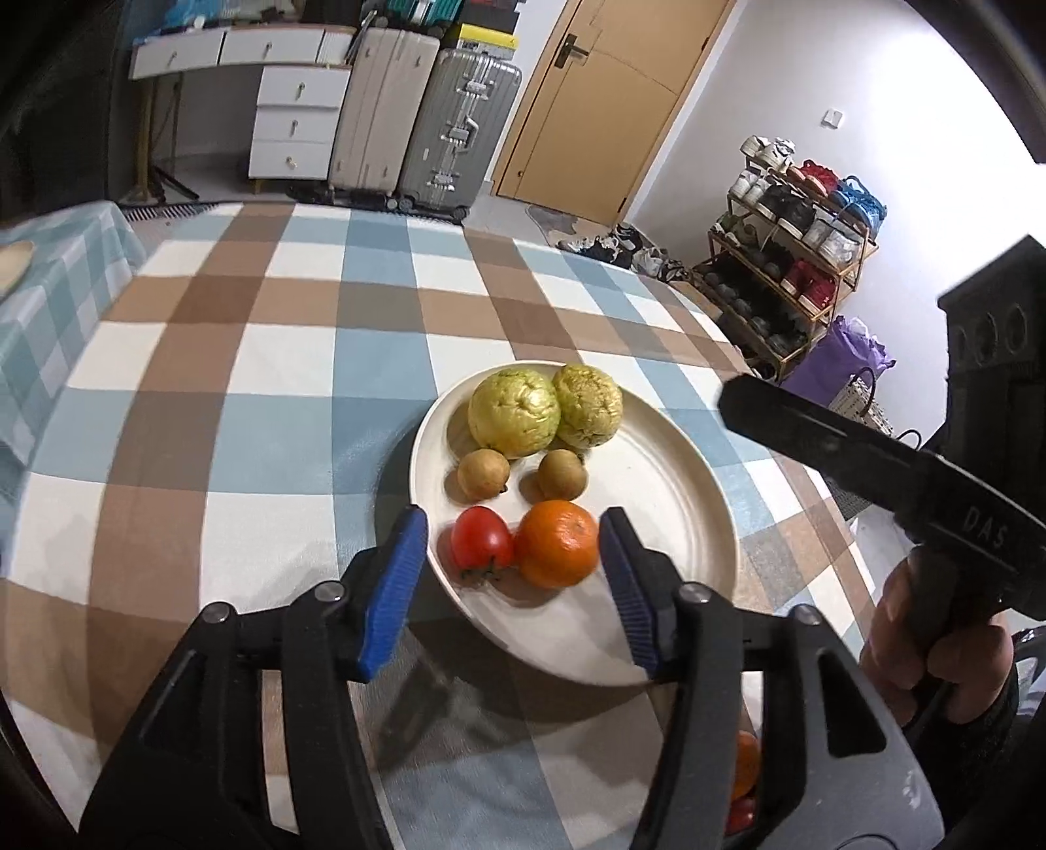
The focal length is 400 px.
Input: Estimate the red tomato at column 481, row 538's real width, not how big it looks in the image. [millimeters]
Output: Probably around 26 mm.
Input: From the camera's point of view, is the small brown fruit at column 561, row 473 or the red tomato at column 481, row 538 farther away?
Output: That would be the small brown fruit.
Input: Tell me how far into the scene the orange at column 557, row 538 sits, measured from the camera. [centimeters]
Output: Depth: 16.2 cm.
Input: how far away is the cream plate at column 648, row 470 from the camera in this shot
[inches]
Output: I'd say 10.3 in.
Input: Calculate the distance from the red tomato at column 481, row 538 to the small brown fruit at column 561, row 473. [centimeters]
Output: Roughly 6.1 cm in a straight line.
